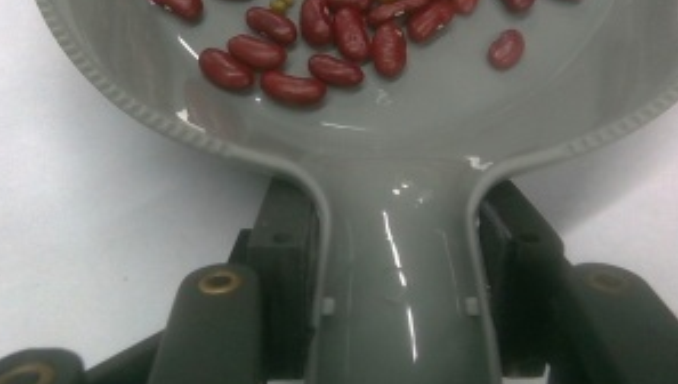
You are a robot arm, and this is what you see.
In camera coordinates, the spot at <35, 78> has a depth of 13.8 centimetres.
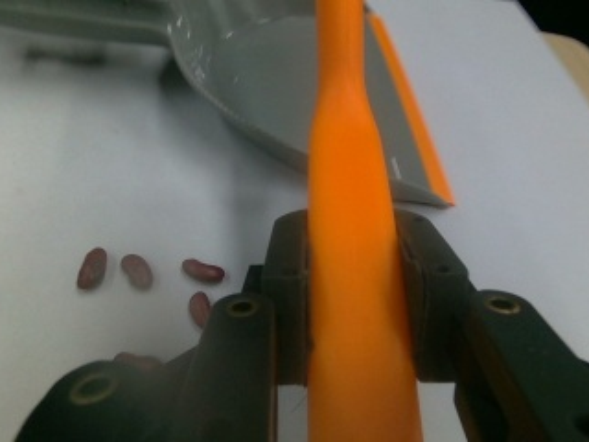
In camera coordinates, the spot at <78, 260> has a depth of 16.0 centimetres.
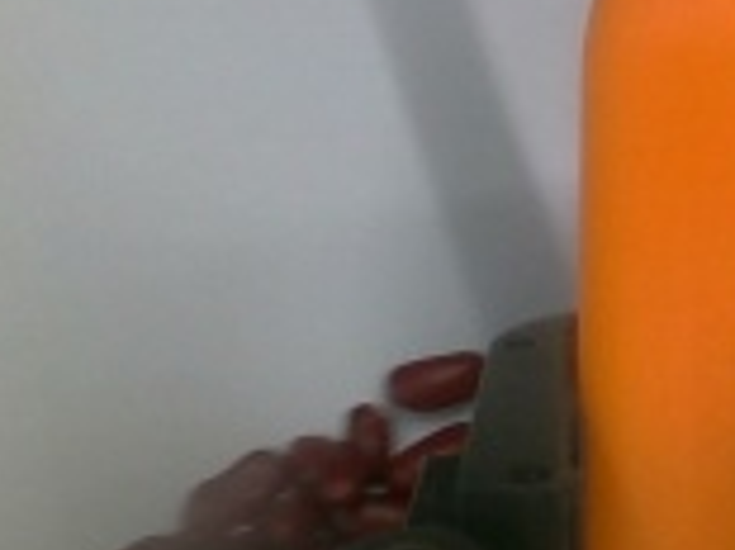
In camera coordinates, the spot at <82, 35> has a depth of 19.5 centimetres.
